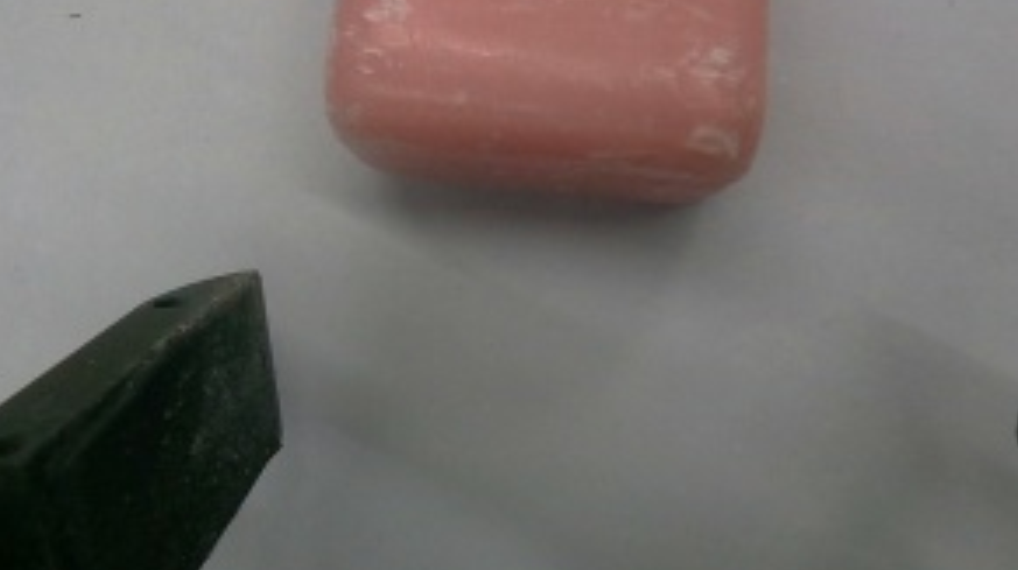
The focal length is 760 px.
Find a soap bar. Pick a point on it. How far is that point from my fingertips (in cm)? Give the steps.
Where the fingertips would meet: at (646, 302), depth ~ 11.2 cm
Soap bar: at (547, 50), depth ~ 8.5 cm
Forward = object depth - fingertip depth = 8.5 - 11.2 = -2.7 cm
Right of the fingertips ~ -1.3 cm
Down from the fingertips ~ -3.0 cm
Total distance = sqrt(forward**2 + right**2 + down**2) = sqrt((-2.7)**2 + (-1.3)**2 + (-3.0)**2) = 4.2 cm
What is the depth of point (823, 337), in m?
0.108
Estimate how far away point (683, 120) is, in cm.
8.5
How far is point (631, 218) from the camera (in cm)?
11.0
